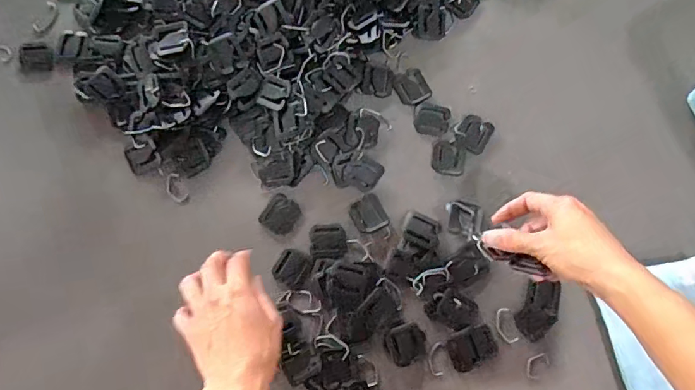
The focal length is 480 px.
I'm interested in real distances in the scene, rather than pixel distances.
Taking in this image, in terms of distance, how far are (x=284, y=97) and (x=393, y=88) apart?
124 millimetres

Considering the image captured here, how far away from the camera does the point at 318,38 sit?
0.53 meters

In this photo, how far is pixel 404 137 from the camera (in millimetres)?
530

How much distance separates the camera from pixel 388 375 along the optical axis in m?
0.48

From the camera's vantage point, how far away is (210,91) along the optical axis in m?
0.51

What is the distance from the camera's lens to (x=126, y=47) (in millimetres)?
535

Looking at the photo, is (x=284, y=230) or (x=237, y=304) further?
(x=284, y=230)

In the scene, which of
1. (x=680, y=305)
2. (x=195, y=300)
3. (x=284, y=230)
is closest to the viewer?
(x=680, y=305)

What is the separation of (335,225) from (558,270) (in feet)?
0.74

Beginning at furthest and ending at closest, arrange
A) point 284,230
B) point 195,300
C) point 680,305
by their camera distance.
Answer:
point 284,230 > point 195,300 > point 680,305

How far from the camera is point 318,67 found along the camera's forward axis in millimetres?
524

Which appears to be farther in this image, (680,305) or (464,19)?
(464,19)

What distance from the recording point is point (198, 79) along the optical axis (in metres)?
0.51

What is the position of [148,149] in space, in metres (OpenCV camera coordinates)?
(-0.215, -0.049, 0.512)

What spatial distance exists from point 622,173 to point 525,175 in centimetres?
11.0

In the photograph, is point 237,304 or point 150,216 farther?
point 150,216

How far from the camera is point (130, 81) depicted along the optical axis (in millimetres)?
526

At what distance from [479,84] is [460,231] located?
0.17 m

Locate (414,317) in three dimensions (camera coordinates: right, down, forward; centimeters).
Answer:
(6.8, 12.6, 48.7)

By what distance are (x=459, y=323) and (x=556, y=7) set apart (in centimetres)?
38.3

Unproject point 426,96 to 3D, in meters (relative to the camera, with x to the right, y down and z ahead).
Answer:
(0.090, -0.111, 0.538)

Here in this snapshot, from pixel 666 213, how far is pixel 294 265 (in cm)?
41.7

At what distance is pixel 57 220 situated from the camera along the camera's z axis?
1.723 ft
